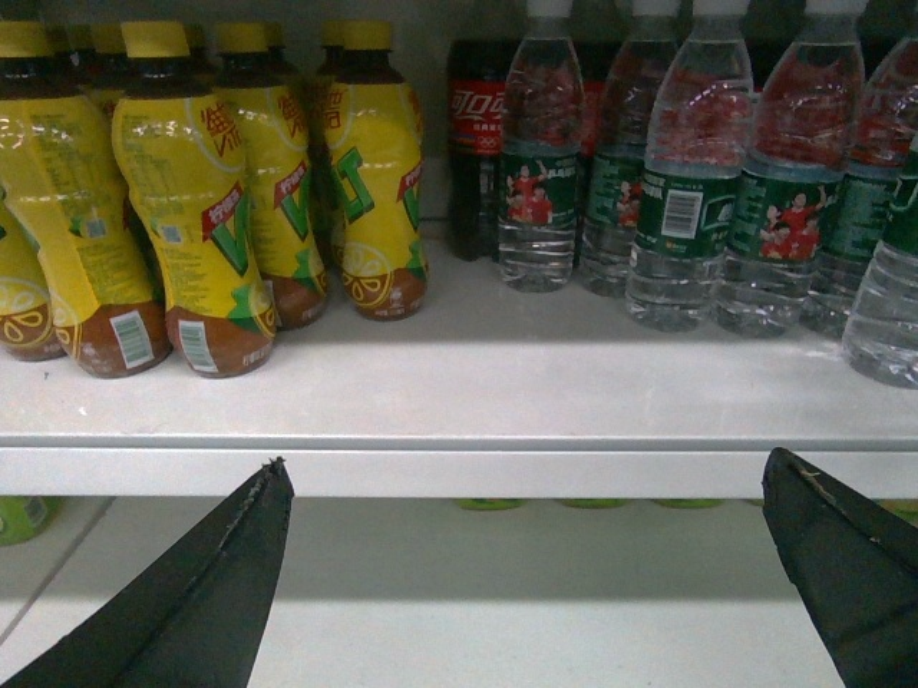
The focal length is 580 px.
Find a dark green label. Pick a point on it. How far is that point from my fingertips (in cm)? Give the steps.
Where the fingertips would meet: pixel (519, 490), depth ≈ 10.0 cm
Dark green label: pixel (686, 211), depth ≈ 38.5 cm
Ahead = object depth - fingertip depth = 38.5 - 10.0 = 28.5 cm
Right of the fingertips ≈ 13.7 cm
Down from the fingertips ≈ -12.4 cm
Distance = √(ahead² + right² + down²) = √(28.5² + 13.7² + (-12.4)²) = 34.0 cm
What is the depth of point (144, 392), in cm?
36.7
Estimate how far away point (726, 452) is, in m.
0.327
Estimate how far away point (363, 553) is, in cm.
56.8
